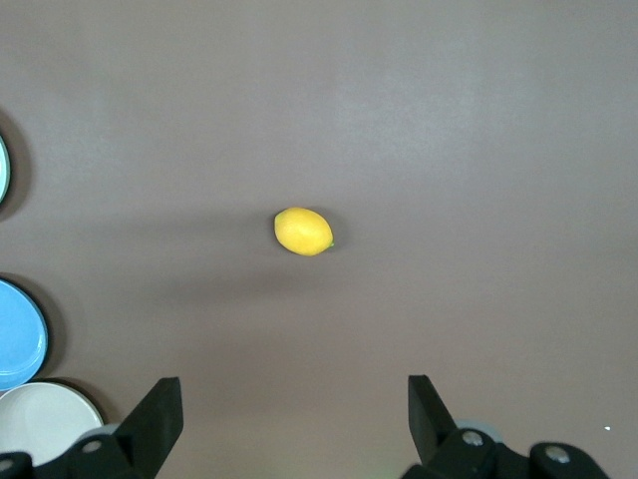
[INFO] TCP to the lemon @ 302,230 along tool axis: 37.2 centimetres
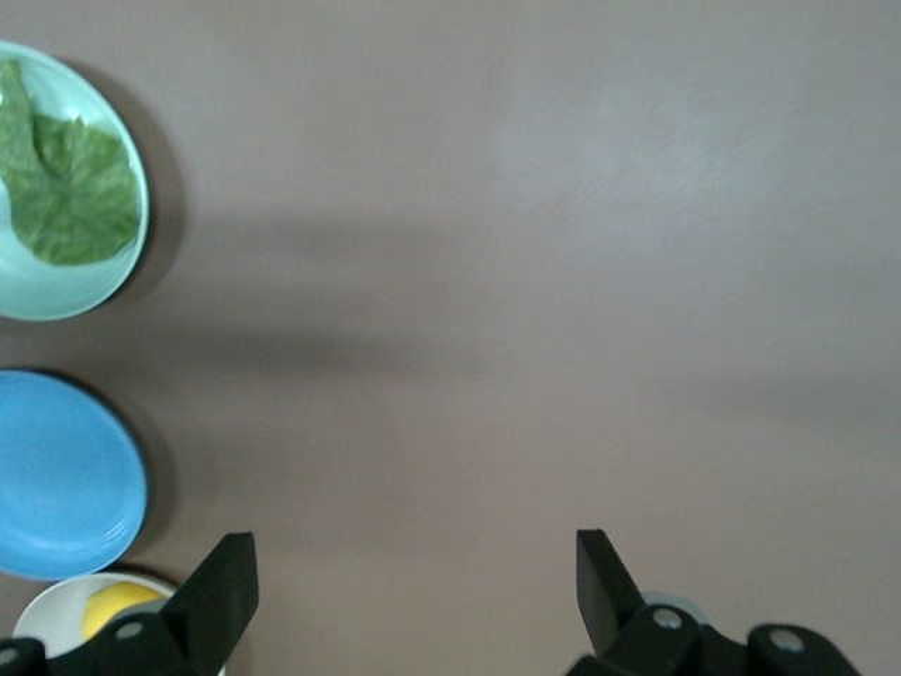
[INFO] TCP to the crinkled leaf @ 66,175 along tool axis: 26.9 centimetres
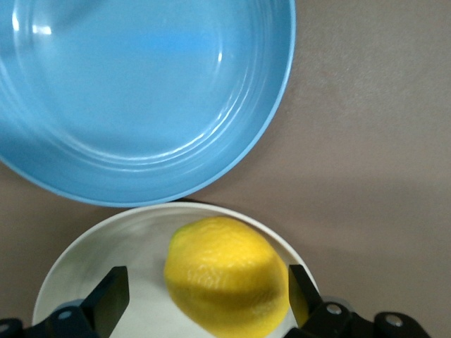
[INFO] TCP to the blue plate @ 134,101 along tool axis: 1.8 centimetres
